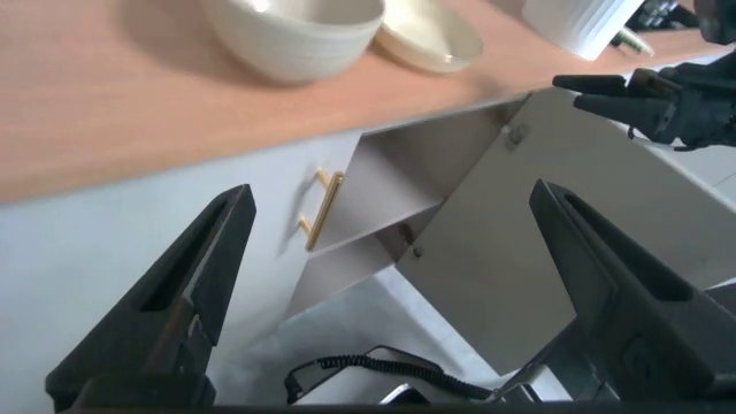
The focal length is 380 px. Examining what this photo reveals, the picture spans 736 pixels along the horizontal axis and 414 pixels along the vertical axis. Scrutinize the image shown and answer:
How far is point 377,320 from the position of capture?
109.9 cm

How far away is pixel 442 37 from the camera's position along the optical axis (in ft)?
1.580

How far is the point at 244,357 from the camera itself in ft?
2.930

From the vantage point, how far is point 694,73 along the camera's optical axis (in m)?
0.352

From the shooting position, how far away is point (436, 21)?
1.596ft

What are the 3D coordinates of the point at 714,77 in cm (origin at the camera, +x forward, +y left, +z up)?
(33.9, -31.6, 12.2)

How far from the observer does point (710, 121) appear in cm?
34.4

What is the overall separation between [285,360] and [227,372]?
140mm

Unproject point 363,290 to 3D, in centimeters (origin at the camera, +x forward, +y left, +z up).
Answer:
(112.2, 1.0, -23.3)

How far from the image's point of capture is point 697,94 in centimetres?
34.1

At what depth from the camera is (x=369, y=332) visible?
3.506 feet

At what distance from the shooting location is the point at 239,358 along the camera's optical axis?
0.886 m

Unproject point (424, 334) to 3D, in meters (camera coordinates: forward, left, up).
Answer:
(1.158, -0.178, -0.376)
